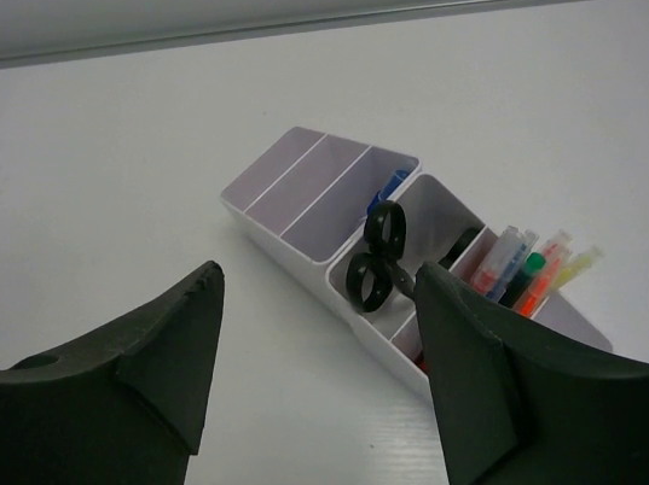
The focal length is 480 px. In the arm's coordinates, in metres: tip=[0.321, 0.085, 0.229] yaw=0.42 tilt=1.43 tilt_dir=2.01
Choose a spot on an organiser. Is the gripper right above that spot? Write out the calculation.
Organiser: pixel (303, 216)
Spot straight below the gripper: (386, 409)
Gap right in the image ≈ -0.037 m
Gap up in the image ≈ 0.103 m
Image right, in the arm's axes = (cos(yaw), sin(yaw)) = (cos(0.42), sin(0.42)) = (0.913, 0.408)
Image up, in the arm's axes = (-sin(yaw), cos(yaw)) = (-0.408, 0.913)
Move = gap right * image right + gap up * image up = -0.037 * (0.913, 0.408) + 0.103 * (-0.408, 0.913) = (-0.076, 0.079) m
Goal = tip + move = (0.321, 0.085) + (-0.076, 0.079) = (0.245, 0.164) m
Distance to move = sqrt((-0.076)^2 + 0.079^2) = 0.110 m
Lined up (within 0.02 m)? 0.110 >= 0.02, so no
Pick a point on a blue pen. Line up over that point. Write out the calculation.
Blue pen: pixel (529, 238)
Spot straight below the gripper: (386, 409)
Gap right in the image ≈ 0.097 m
Gap up in the image ≈ 0.065 m
Image right, in the arm's axes = (cos(yaw), sin(yaw)) = (cos(0.42), sin(0.42)) = (0.913, 0.408)
Image up, in the arm's axes = (-sin(yaw), cos(yaw)) = (-0.408, 0.913)
Move = gap right * image right + gap up * image up = 0.097 * (0.913, 0.408) + 0.065 * (-0.408, 0.913) = (0.062, 0.099) m
Goal = tip + move = (0.321, 0.085) + (0.062, 0.099) = (0.383, 0.184) m
Distance to move = sqrt(0.062^2 + 0.099^2) = 0.117 m
Lined up before the move (within 0.02 m)? 0.117 >= 0.02, so no
